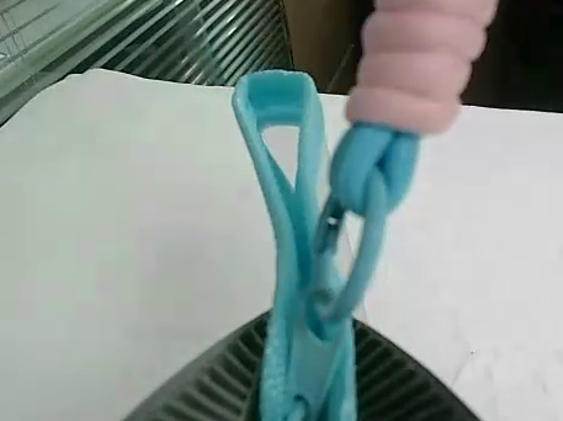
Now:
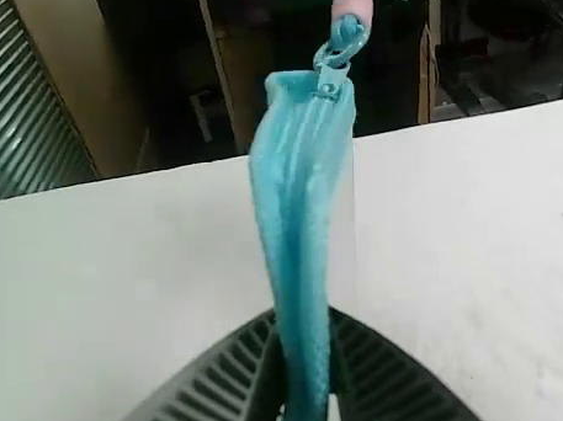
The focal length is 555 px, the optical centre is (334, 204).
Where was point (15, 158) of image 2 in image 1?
[227, 45]
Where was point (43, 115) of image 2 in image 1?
[262, 9]
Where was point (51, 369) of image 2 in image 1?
[200, 275]
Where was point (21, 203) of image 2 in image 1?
[219, 94]
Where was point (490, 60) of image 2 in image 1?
out of view
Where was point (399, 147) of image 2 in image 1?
out of view
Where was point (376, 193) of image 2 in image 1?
out of view
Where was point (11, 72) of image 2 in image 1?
out of view
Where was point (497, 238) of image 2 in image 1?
out of view
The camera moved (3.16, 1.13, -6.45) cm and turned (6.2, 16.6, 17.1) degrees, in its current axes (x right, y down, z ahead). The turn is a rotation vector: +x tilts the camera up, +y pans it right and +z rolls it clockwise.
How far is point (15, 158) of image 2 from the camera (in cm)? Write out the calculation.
Match in image 1: (227, 45)
Lens distortion: small
Without the rotation = (227, 45) rotated by (-6.2, -16.6, -17.1) degrees = (13, 160)
Disparity in x = 13 - 15 = -2 px, too small to triangulate
Depth by eye: about 102.1 cm
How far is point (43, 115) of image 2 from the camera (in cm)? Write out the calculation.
Match in image 1: (262, 9)
Lens distortion: small
Without the rotation = (262, 9) rotated by (-6.2, -16.6, -17.1) degrees = (43, 115)
Disparity in x = 43 - 43 = 0 px, too small to triangulate
Depth by eye: about 116.4 cm
